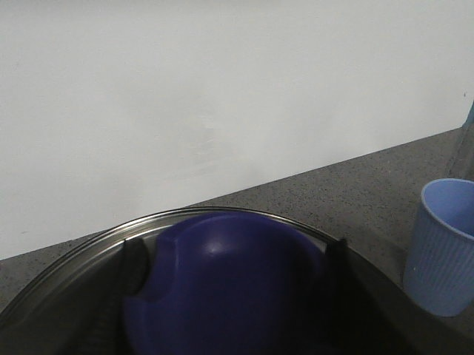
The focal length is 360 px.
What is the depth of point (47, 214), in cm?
36.0
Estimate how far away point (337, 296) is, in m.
0.101
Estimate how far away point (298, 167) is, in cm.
50.2
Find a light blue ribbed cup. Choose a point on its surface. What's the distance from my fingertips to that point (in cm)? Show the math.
Where the fingertips would meet: pixel (236, 266), depth ≈ 11.6 cm
Light blue ribbed cup: pixel (438, 277), depth ≈ 30.6 cm
Forward = object depth - fingertip depth = 30.6 - 11.6 = 19.0 cm
Right of the fingertips ≈ 16.8 cm
Down from the fingertips ≈ 6.2 cm
Distance = √(forward² + right² + down²) = √(19.0² + 16.8² + 6.2²) = 26.1 cm
